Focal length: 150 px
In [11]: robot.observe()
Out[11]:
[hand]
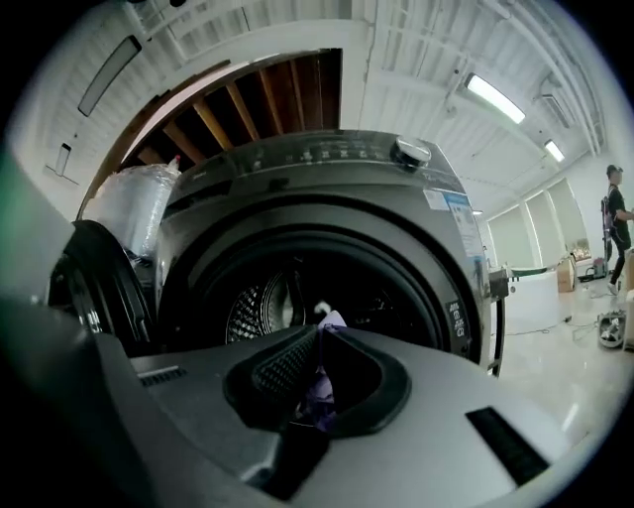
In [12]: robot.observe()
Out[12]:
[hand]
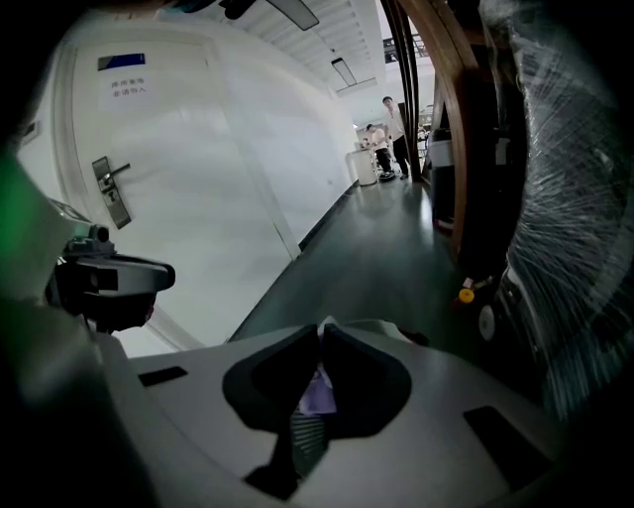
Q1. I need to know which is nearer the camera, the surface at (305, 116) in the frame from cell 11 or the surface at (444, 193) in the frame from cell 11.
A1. surface at (444, 193) in the frame from cell 11

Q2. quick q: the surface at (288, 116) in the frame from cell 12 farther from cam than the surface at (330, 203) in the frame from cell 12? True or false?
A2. False

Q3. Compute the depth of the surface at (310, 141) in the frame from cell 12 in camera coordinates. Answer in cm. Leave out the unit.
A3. 162.7

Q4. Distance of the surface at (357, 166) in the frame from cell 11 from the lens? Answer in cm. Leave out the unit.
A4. 18.6

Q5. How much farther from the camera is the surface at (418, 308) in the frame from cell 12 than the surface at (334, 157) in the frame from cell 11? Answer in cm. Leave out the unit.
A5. 40.0

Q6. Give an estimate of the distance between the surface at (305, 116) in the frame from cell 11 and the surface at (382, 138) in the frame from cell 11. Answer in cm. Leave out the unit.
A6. 175.0

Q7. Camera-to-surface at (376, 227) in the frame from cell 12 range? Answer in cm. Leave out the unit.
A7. 131.3

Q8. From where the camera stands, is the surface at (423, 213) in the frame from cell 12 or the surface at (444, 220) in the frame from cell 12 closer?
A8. surface at (444, 220) in the frame from cell 12

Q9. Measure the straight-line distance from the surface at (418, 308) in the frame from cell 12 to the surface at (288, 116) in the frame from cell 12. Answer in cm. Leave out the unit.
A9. 199.1

